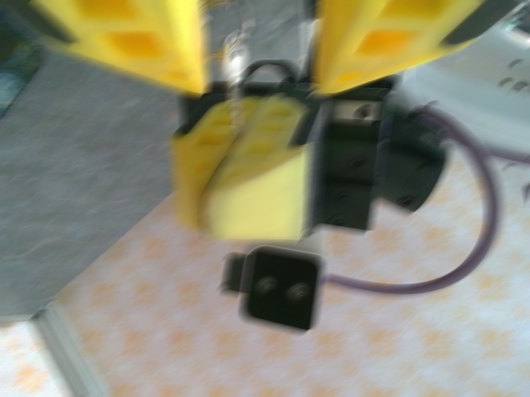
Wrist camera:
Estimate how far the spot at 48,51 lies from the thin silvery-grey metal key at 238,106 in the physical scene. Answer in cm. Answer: 28.7cm
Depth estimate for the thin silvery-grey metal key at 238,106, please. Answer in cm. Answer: 11.5cm
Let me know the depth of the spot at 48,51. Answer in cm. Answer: 30.0cm
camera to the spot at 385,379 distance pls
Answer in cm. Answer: 55.8cm
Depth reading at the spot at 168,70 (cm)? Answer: 7.5cm
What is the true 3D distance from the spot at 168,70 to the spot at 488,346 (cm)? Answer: 69.2cm
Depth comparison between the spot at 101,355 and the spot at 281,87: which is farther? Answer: the spot at 101,355
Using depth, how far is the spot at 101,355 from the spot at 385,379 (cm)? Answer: 53.8cm
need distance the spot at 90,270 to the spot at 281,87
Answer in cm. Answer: 69.9cm
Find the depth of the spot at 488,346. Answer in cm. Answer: 55.2cm
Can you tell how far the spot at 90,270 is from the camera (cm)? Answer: 69.3cm
